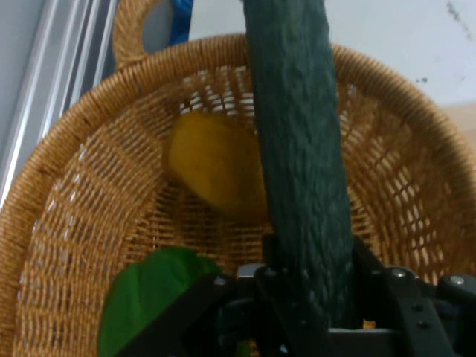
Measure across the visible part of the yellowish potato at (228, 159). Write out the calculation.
Real size ≈ 5.0 cm
Edge pixels: (201, 198), (251, 130)
Size in pixels = √((251 - 201)² + (198 - 130)²) = 84 px
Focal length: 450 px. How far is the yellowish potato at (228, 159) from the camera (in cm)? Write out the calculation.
Depth = focal length · real size / size in pixels = 450 · 5.0 / 84 = 26.8 cm
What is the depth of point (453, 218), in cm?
22.0
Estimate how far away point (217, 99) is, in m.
0.290
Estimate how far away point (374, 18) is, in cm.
35.2
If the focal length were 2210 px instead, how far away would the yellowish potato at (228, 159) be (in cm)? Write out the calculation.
Depth = focal length · real size / size in pixels = 2210 · 5.0 / 84 = 131.5 cm
